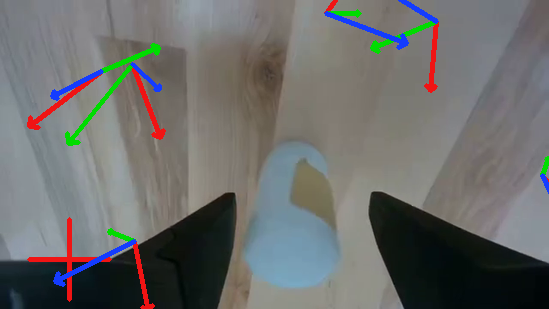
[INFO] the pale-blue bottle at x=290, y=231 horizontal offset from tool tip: 0.006 metres left.
